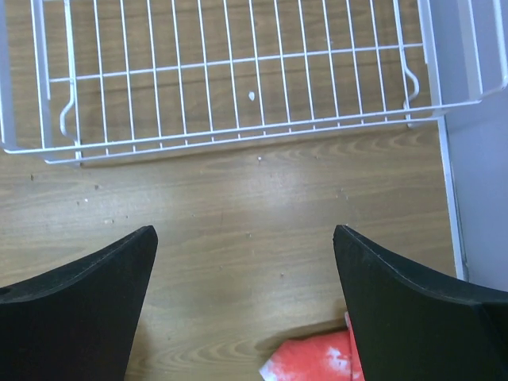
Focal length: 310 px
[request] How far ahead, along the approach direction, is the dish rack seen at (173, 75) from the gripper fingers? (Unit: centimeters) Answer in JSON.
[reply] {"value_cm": 25.8}
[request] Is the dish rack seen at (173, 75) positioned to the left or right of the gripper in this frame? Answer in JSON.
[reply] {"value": "left"}
